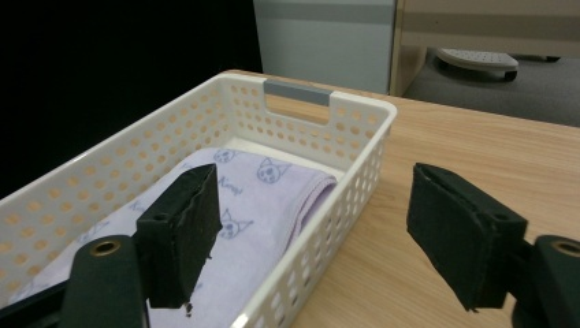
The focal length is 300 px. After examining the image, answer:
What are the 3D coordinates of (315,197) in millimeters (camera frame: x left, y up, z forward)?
(-21, -26, 234)

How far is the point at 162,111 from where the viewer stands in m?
0.29

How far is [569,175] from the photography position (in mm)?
266

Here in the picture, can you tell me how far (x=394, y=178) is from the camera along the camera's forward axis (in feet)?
0.96

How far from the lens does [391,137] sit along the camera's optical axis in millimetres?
343

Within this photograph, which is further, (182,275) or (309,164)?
(309,164)

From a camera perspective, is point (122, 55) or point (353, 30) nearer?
point (122, 55)

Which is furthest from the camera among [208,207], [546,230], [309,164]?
[309,164]

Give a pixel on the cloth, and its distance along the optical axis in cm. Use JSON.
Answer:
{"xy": [261, 198], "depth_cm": 24.9}

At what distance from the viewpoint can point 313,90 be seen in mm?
281

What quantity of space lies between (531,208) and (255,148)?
0.896 ft

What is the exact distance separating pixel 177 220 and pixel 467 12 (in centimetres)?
134.7

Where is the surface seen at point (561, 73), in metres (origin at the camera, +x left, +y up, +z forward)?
(-1.371, 0.461, 1.483)

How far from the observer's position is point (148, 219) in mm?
67

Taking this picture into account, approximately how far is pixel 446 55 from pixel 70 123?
1.75 meters

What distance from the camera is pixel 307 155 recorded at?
0.33m

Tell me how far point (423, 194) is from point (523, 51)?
1.33m

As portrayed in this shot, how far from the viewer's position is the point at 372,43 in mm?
1287
